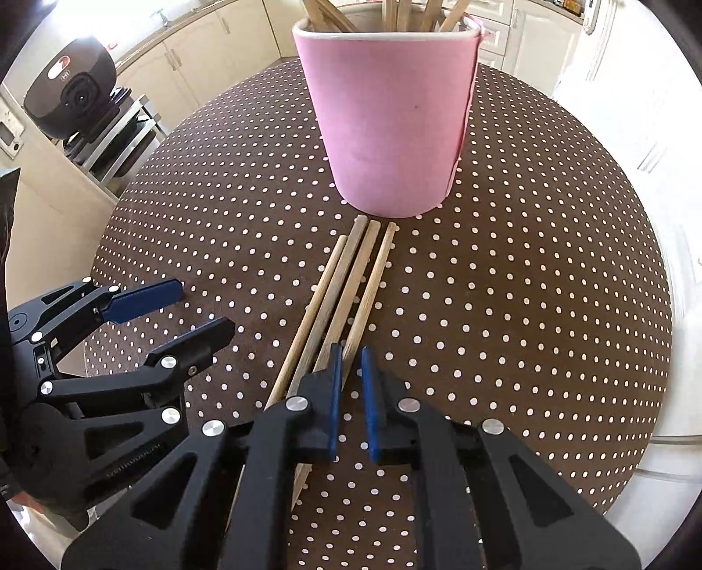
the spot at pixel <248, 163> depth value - 7 in
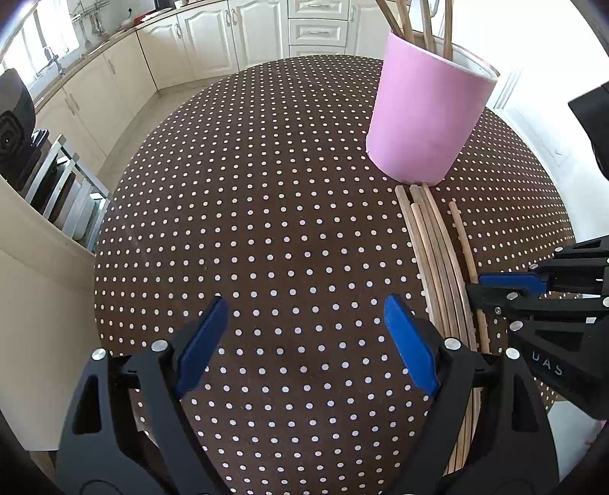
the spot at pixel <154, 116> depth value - 50 in
